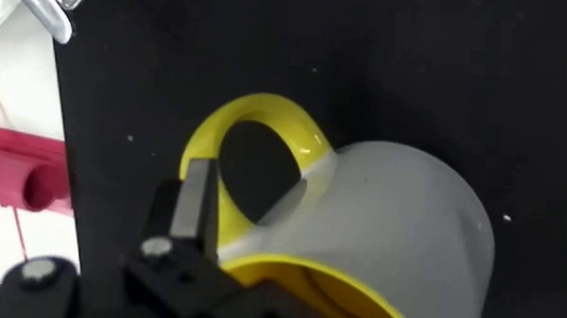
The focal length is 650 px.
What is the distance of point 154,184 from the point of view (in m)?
0.31

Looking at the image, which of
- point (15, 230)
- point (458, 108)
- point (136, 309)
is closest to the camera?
point (136, 309)

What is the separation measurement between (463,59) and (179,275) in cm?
15.7

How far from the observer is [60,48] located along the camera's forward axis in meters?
0.31

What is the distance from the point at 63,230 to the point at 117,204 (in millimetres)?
51

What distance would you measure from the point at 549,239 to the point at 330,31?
0.11 metres

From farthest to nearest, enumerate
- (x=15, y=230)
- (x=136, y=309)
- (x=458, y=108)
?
(x=15, y=230) → (x=458, y=108) → (x=136, y=309)

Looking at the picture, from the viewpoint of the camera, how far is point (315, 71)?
0.837 feet

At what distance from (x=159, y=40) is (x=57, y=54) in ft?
0.21

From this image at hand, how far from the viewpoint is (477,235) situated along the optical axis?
0.23 metres

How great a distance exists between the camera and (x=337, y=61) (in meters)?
0.25

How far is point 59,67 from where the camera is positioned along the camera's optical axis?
12.33 inches

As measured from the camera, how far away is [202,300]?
10.1 centimetres

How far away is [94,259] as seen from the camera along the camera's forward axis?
347mm

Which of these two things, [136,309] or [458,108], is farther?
[458,108]

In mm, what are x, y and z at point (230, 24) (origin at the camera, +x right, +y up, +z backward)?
(-22, 56, -264)

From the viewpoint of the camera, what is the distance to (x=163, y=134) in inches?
11.77

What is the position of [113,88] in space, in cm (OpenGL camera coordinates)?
(-8.0, 3.4, -30.2)

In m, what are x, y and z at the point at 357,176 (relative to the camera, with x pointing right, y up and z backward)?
(0.025, -0.006, -0.225)

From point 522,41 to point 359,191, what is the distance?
7.6cm

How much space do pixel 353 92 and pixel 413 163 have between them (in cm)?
3.7
